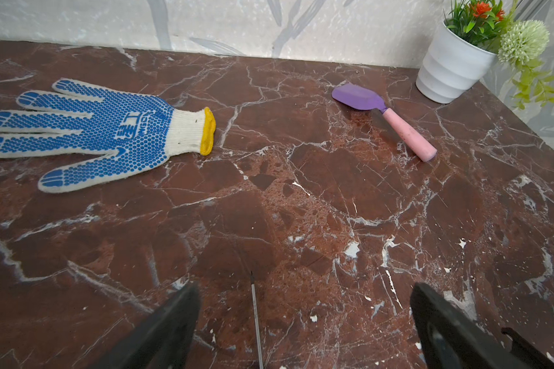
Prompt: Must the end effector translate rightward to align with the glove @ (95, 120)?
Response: No.

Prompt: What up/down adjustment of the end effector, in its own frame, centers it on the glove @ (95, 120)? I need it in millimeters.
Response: 25 mm up.

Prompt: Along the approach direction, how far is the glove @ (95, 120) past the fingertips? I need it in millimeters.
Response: 199 mm.

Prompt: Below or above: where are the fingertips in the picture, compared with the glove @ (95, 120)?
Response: Below.

